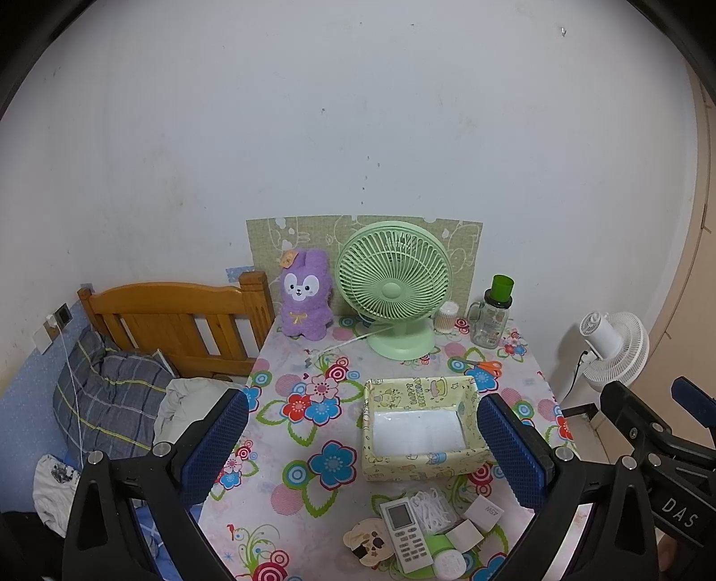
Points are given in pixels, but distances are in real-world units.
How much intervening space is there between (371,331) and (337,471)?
37.2 cm

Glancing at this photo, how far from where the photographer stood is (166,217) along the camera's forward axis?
608 mm

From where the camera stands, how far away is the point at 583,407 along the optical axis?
114.1 centimetres

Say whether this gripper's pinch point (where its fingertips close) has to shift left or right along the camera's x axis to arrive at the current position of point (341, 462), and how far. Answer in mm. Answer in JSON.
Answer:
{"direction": "left", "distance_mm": 35}

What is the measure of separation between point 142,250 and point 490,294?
3.359ft

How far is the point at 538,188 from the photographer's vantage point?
1.796 feet

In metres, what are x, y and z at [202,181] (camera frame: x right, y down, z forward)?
(-0.406, -0.337, 0.560)

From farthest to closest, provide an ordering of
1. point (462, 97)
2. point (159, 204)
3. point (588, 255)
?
1. point (588, 255)
2. point (159, 204)
3. point (462, 97)

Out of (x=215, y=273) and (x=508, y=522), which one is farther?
(x=215, y=273)

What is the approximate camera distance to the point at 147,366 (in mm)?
776

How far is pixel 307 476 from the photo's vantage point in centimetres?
40.3

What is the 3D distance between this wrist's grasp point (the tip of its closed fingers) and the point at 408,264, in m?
0.344

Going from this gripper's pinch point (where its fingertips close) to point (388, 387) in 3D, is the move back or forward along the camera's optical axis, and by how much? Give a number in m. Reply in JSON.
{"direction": "forward", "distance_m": 0.334}

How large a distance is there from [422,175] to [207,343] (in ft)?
2.806

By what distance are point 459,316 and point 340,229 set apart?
1.378 ft

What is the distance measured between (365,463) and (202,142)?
0.763 meters

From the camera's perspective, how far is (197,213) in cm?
61.1

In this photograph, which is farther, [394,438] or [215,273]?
[215,273]

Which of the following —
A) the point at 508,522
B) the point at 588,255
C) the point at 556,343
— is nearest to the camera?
the point at 508,522

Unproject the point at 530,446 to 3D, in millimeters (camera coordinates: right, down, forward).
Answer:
(55, 43, 69)

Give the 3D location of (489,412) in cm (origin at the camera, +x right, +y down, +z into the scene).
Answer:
(5.2, 4.1, 9.8)

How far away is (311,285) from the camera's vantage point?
0.646m

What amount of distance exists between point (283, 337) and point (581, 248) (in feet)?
3.032

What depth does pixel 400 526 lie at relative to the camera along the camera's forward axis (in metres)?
0.301

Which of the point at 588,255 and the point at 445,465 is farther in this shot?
the point at 588,255

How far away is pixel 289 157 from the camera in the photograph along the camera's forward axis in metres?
0.542

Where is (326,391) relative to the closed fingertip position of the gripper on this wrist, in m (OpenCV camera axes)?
(-0.072, 0.131, 0.431)
